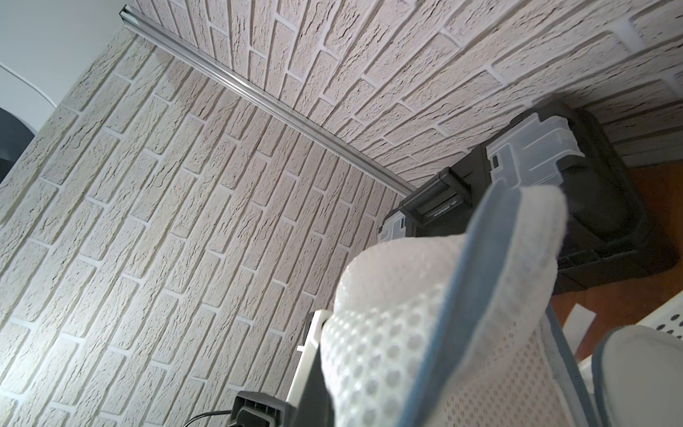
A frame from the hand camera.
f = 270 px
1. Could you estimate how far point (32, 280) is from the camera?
58.3 cm
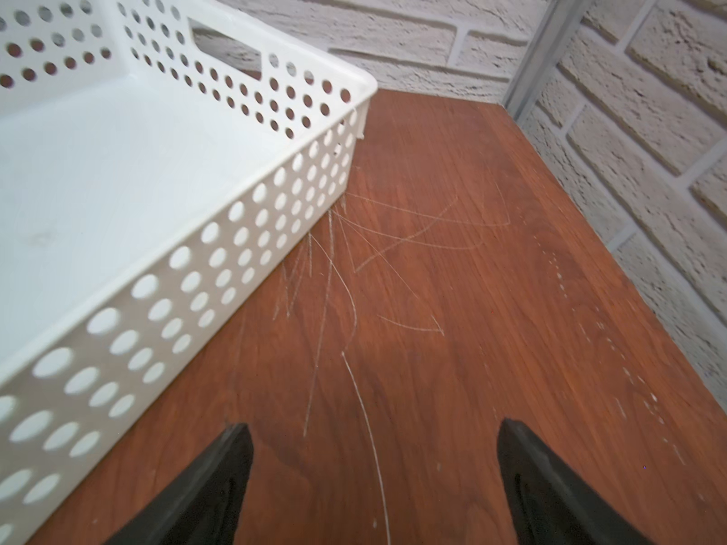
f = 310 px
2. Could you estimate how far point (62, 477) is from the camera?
12.2 cm
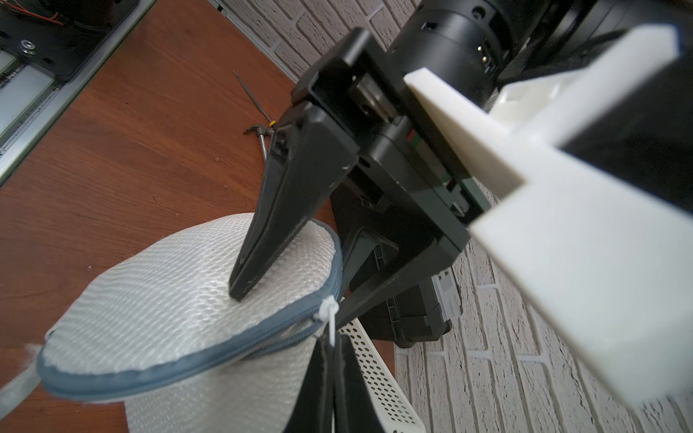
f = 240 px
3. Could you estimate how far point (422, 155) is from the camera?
9.7 cm
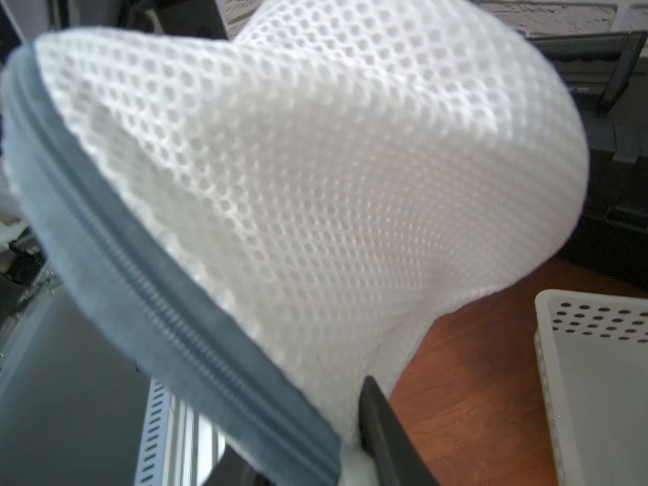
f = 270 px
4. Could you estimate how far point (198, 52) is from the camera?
5.1 cm
